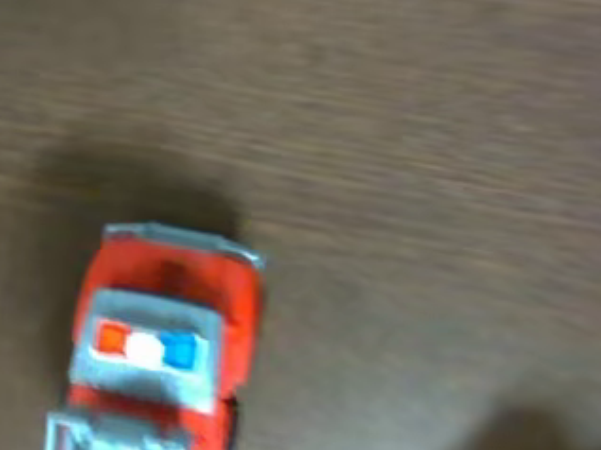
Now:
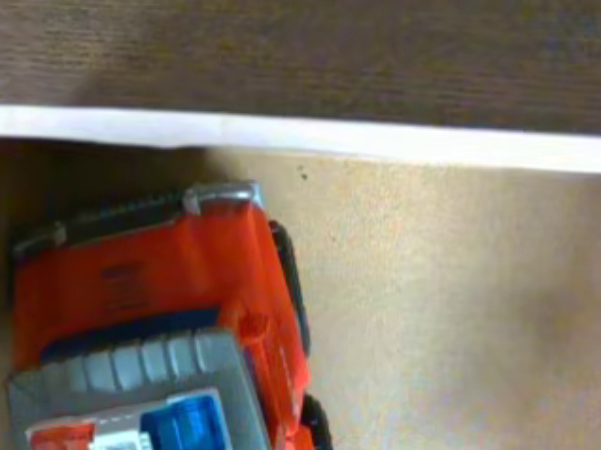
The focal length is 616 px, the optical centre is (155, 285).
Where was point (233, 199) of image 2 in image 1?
moved
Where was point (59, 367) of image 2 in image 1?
moved
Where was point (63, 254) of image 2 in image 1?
moved
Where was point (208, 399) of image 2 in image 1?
moved
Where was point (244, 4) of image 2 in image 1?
out of view
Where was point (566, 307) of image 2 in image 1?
out of view
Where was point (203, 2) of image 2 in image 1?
out of view
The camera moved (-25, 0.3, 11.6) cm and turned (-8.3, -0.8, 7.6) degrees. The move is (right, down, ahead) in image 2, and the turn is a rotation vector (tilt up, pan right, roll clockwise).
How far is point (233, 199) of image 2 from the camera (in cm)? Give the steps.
In image 1: it moved, so can't triangulate
Depth by eye ≈ 11.2 cm
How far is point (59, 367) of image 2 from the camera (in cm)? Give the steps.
In image 1: it moved, so can't triangulate
Depth by eye ≈ 9.5 cm
